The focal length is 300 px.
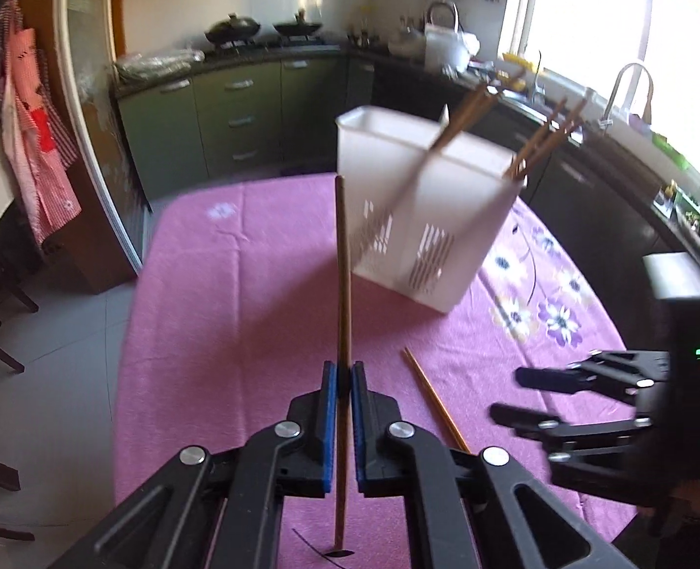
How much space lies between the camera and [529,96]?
1.00 meters

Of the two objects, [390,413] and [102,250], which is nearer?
[390,413]

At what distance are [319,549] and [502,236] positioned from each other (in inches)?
16.87

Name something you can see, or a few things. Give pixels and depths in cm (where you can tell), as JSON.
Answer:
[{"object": "white utensil holder", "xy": [424, 220], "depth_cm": 23.1}, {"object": "dark chopstick", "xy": [343, 279]}]

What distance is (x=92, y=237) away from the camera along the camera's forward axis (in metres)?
0.89

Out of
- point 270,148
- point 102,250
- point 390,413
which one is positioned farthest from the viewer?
point 270,148

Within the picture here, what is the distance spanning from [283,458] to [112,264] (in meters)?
1.42

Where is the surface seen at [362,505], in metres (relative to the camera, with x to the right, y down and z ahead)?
(0.010, 0.159, 0.177)

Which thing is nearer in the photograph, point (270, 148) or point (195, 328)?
point (195, 328)

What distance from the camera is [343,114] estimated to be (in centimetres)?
168.3

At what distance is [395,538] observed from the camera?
160mm

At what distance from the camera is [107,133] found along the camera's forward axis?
2.898ft

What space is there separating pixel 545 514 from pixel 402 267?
0.24 metres

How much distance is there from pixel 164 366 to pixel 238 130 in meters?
1.61

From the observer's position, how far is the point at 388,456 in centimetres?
7.2

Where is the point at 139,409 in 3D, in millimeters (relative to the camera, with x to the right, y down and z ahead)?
(-184, 108, 201)

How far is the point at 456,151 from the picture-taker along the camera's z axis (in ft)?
0.77

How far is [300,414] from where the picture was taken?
0.292 ft
